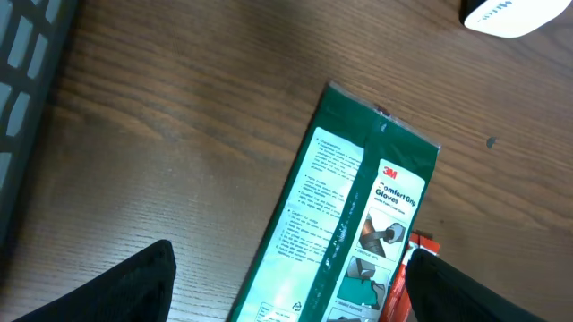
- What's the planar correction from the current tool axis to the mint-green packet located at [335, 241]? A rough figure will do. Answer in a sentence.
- To line the gripper up with the mint-green packet located at [335, 241] in its own frame, it should move 4 centimeters right and 11 centimeters down.
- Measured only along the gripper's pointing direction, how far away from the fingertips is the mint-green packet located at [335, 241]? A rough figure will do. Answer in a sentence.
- The forward offset of the mint-green packet located at [335, 241] from the gripper's fingertips along the gripper's axis is 13 centimeters.
